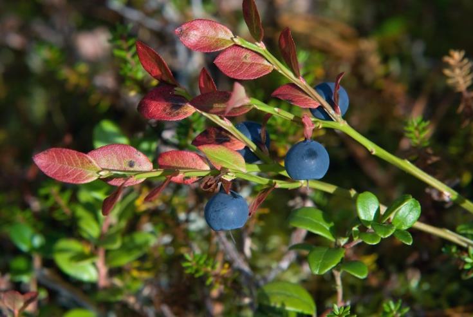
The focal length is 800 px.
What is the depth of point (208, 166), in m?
0.155
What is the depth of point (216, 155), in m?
0.150
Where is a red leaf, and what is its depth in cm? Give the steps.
Pixel: (67, 165)
Opposite edges: (33, 158), (97, 172)
Span in pixels = √((97 − 33)² + (172 − 158)²) = 66 px
Real span ≈ 1.2 cm
Depth = focal length × real span / span in pixels = 800 × 1.2 / 66 = 14.5 cm
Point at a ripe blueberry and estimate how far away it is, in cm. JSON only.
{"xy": [307, 160], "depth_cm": 14.3}
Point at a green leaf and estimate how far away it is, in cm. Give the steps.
Pixel: (286, 297)
Opposite edges: (258, 290), (315, 305)
Span in pixels = √((315 − 258)² + (305 − 290)²) = 59 px
Real span ≈ 1.3 cm
Depth = focal length × real span / span in pixels = 800 × 1.3 / 59 = 17.6 cm
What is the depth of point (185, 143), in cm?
19.2
